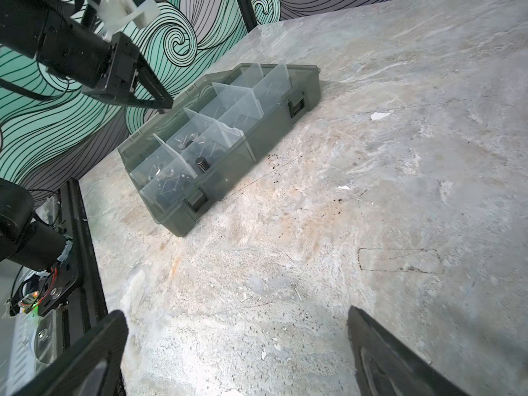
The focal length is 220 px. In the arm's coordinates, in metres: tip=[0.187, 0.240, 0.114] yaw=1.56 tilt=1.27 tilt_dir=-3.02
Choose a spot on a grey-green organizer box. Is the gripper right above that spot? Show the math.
Grey-green organizer box: pixel (226, 121)
Spot straight below the gripper: (291, 366)
Offset right in the image ≈ -0.033 m
Offset up in the image ≈ 0.277 m
Image right, in the arm's axes = (cos(yaw), sin(yaw)) = (cos(1.56), sin(1.56)) = (0.011, 1.000)
Image up, in the arm's axes = (-sin(yaw), cos(yaw)) = (-1.000, 0.011)
Move = offset right × image right + offset up × image up = -0.033 × (0.011, 1.000) + 0.277 × (-1.000, 0.011) = (-0.277, -0.030) m
Goal = tip + move = (0.187, 0.240) + (-0.277, -0.030) = (-0.090, 0.210) m
Distance to move = √((-0.277)² + (-0.030)²) = 0.279 m
Lined up (within 0.02 m)? 0.279 ≥ 0.02, so no
